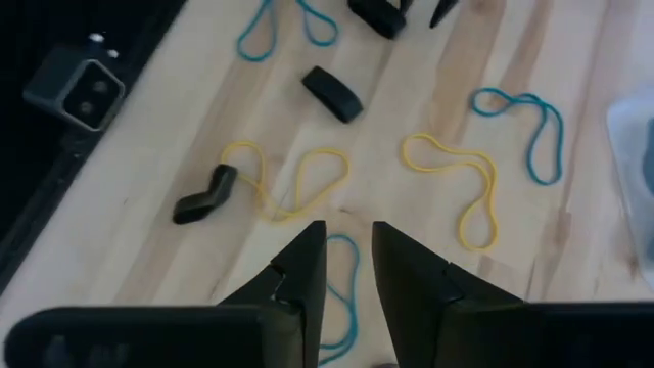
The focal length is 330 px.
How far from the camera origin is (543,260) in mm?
273

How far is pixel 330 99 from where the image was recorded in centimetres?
26.9

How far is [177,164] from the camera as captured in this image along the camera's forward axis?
263 mm

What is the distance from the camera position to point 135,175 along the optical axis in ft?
0.848

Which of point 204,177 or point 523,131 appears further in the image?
point 523,131

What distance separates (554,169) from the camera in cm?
29.3

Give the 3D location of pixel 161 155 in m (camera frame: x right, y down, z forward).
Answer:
(-0.130, -0.021, 0.264)

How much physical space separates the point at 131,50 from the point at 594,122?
1.374 ft

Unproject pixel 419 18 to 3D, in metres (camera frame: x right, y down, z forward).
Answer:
(0.089, -0.155, 0.314)

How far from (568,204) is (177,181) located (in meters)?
0.329

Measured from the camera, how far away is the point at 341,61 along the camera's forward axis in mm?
297

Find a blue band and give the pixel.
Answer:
(347, 303)

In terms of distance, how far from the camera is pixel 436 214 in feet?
0.899

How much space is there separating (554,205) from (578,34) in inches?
7.14

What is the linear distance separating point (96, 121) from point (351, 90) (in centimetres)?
19.5

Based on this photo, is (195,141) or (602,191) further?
(602,191)

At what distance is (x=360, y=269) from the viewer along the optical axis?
0.848 feet

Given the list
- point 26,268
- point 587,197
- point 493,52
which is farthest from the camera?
point 493,52
